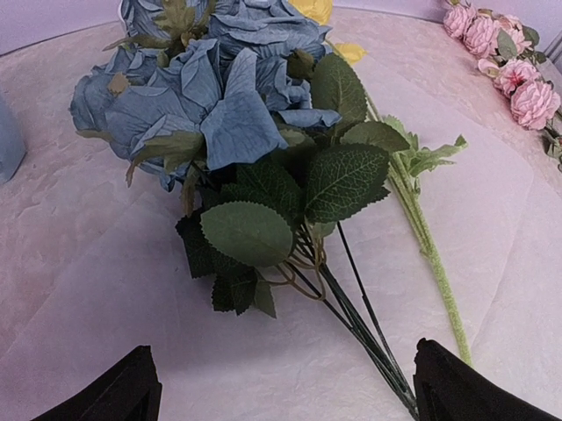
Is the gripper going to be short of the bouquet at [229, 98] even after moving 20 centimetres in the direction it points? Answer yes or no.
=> No
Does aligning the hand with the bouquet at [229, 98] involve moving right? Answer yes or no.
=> No
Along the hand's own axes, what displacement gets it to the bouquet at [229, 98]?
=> Left by 2.7 centimetres; up by 7.3 centimetres; forward by 9.5 centimetres
